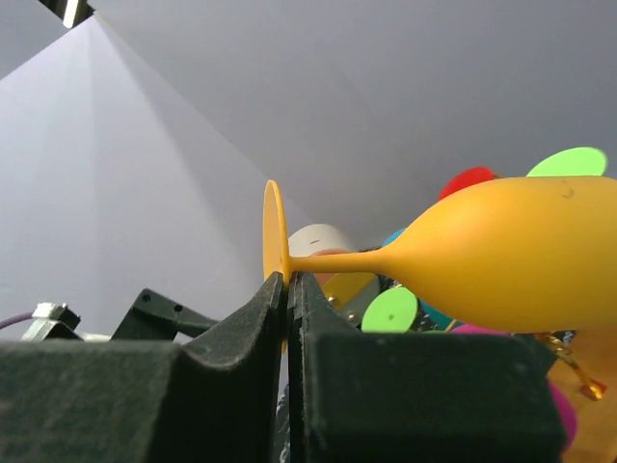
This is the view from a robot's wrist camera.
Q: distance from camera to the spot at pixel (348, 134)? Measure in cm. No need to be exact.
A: 90
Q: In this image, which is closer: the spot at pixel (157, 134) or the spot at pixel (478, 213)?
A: spot at pixel (478, 213)
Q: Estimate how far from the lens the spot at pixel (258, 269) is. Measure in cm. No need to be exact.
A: 107
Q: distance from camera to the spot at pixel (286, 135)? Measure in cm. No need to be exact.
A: 98
